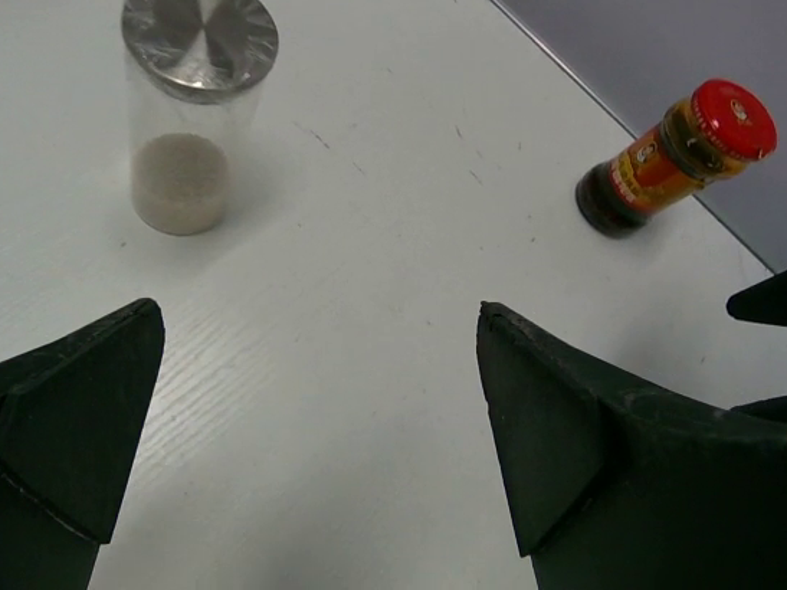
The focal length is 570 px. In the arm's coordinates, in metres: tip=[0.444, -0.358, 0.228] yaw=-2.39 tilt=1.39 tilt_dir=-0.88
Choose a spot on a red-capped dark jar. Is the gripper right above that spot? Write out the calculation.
Red-capped dark jar: pixel (672, 159)
Going straight down, the gripper lands at: (216, 441)
Gap right in the image ≈ 0.291 m
Gap up in the image ≈ 0.196 m
Image right, in the arm's axes = (cos(yaw), sin(yaw)) = (cos(-2.39), sin(-2.39)) = (-0.731, -0.683)
Image up, in the arm's axes = (-sin(yaw), cos(yaw)) = (0.683, -0.731)
Move = gap right × image right + gap up × image up = 0.291 × (-0.731, -0.683) + 0.196 × (0.683, -0.731) = (-0.079, -0.342) m
Goal = tip + move = (0.444, -0.358) + (-0.079, -0.342) = (0.365, -0.700) m
Distance to move = √((-0.079)² + (-0.342)²) = 0.351 m
Lined up (within 0.02 m)? 0.351 ≥ 0.02, so no
